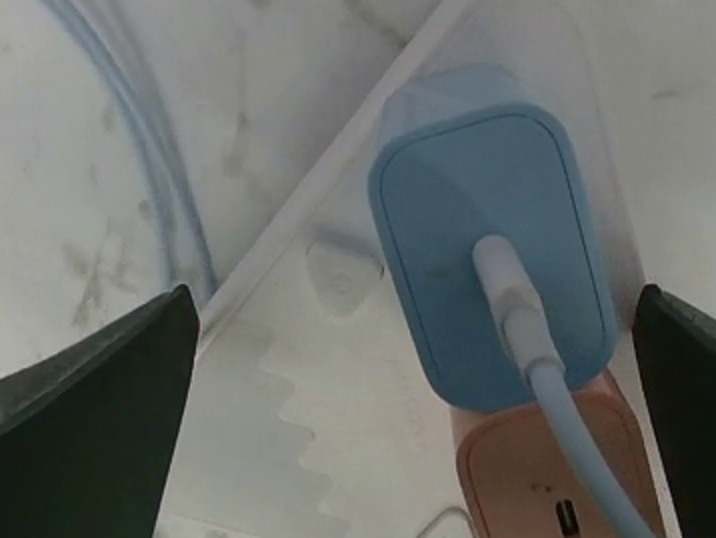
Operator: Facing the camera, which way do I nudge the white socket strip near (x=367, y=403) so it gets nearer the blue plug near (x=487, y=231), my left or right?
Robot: left
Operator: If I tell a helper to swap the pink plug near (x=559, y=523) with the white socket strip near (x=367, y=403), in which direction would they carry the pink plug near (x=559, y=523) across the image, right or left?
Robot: left
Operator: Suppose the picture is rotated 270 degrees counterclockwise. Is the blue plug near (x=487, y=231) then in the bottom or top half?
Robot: bottom
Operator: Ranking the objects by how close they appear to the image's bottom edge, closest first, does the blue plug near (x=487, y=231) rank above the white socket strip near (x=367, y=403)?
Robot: no
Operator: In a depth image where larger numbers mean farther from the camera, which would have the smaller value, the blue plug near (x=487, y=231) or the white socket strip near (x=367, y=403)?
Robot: the blue plug
